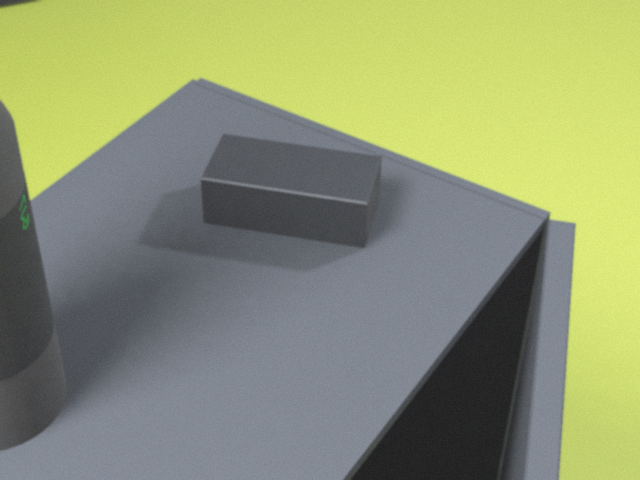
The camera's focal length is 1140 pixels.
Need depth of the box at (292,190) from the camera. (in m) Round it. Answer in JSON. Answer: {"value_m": 0.56}
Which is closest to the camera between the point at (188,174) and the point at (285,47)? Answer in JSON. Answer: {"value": "point at (188,174)"}
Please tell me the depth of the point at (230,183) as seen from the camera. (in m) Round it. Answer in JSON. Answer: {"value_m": 0.56}
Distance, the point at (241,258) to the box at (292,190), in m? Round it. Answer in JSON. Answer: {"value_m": 0.04}
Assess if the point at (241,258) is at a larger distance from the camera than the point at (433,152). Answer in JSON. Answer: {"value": false}
